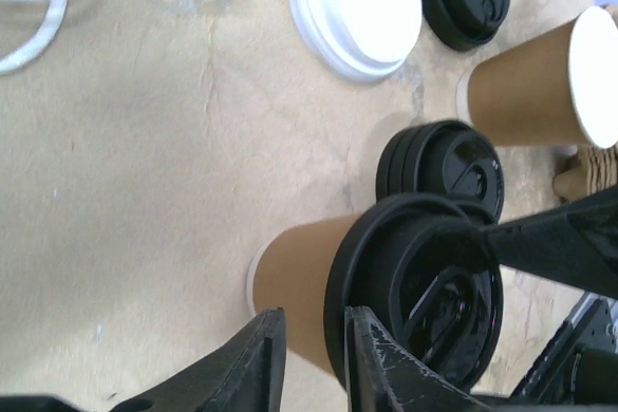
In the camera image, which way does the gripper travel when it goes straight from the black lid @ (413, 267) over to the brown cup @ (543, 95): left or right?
right
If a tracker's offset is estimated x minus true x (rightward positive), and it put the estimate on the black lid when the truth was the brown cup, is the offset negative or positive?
negative
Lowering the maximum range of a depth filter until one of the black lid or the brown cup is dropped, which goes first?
the brown cup
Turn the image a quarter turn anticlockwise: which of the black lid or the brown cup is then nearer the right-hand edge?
the black lid
